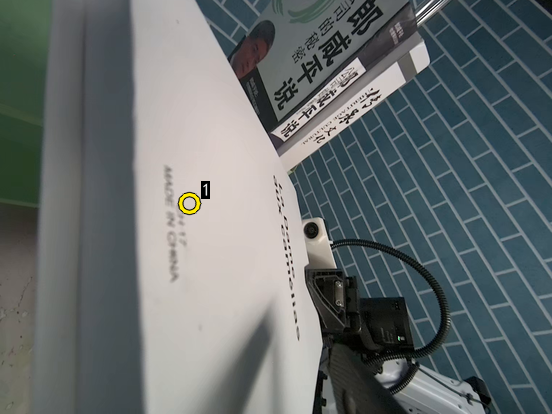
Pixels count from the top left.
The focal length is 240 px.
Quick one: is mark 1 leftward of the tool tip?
Yes
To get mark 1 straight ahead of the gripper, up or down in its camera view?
Up
